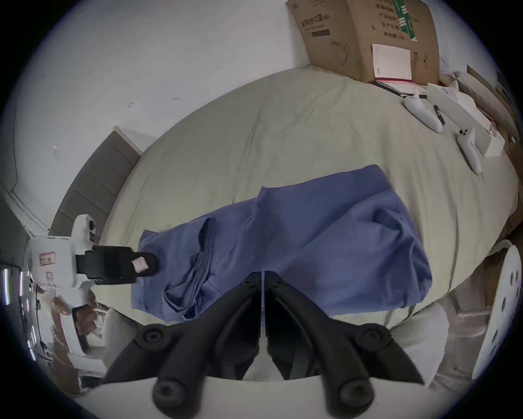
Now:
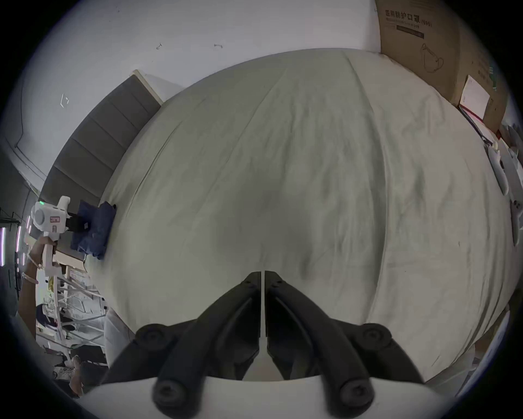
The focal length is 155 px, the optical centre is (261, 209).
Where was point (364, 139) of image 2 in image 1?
[239, 154]
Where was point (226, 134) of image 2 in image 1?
[173, 175]
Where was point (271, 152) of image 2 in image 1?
[190, 181]
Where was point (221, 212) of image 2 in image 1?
[165, 219]
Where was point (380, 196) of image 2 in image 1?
[236, 186]
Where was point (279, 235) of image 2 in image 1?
[185, 222]
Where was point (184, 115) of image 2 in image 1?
[154, 164]
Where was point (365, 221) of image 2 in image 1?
[223, 203]
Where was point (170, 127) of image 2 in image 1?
[146, 175]
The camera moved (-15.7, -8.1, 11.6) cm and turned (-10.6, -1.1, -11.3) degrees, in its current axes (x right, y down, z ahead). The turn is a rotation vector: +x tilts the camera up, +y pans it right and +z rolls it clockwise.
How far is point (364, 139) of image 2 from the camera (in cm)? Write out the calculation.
Same point in image 1: (239, 154)
Lens distortion: too large to triangulate
Depth by eye ≈ 17.3 cm
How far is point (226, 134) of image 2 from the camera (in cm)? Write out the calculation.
Same point in image 1: (173, 175)
Lens distortion: too large to triangulate
Depth by eye ≈ 26.9 cm
